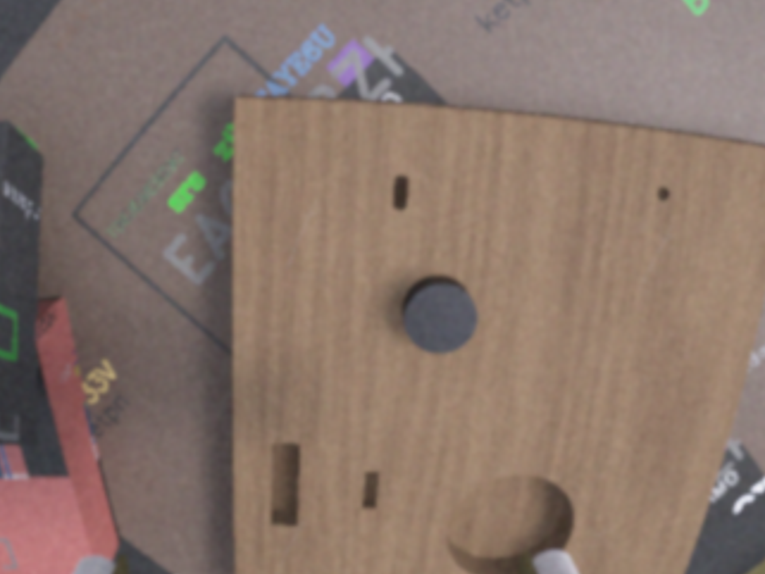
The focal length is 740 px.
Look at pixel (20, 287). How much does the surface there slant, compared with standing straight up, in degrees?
0°.
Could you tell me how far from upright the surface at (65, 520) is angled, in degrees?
90°.
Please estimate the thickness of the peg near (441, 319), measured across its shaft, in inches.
1 in.
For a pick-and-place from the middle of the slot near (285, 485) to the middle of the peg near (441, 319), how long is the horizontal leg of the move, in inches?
3 in.
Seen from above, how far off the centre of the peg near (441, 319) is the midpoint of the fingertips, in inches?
2 in.
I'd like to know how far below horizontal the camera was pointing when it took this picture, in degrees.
72°.
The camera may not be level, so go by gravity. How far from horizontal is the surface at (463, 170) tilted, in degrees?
0°.
